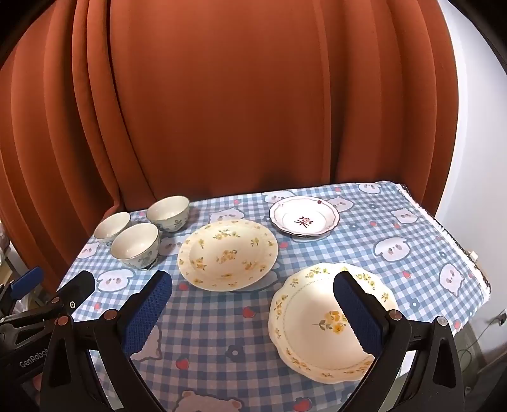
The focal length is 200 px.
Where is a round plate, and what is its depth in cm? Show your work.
Position in the image: (296, 215)
Endpoints: (269, 214), (339, 217)
Apparent size = √((339 − 269)² + (217 − 214)²) = 70 px
Real size ≈ 17.5 cm
Distance from the camera = focal length × real size / apparent size = 200 × 17.5 / 70 = 50.0 cm
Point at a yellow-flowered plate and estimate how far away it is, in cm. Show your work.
Position in the image: (226, 255)
Endpoints: (177, 259), (277, 252)
Apparent size = √((277 − 177)² + (259 − 252)²) = 100 px
Real size ≈ 20.1 cm
Distance from the camera = focal length × real size / apparent size = 200 × 20.1 / 100 = 40.2 cm
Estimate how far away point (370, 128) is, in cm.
52.6
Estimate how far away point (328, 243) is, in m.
0.421
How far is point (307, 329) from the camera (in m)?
0.260
